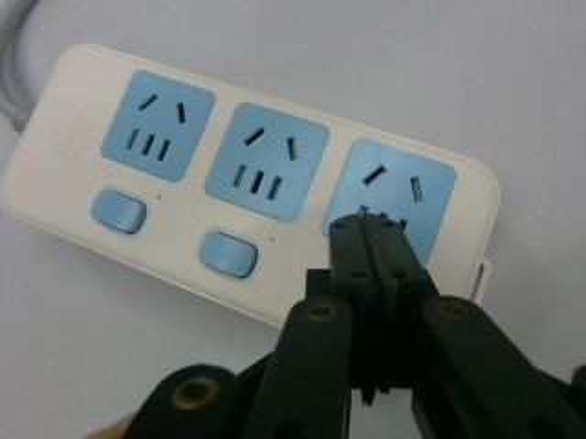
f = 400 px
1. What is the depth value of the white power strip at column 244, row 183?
13.2 centimeters.
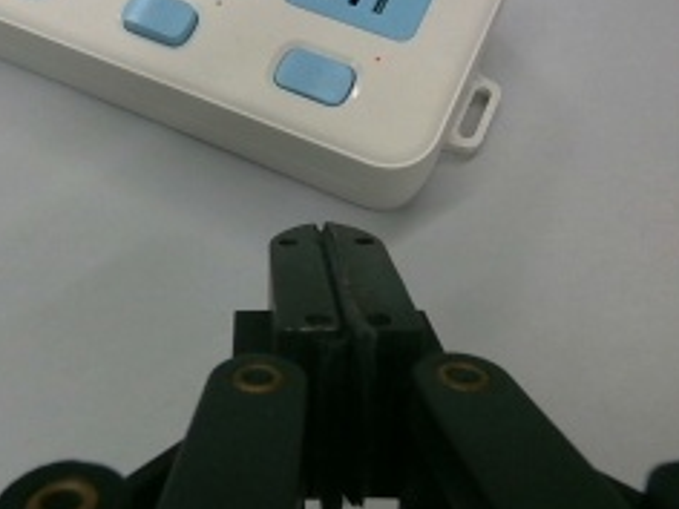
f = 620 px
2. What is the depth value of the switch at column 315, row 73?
14.4 centimeters.
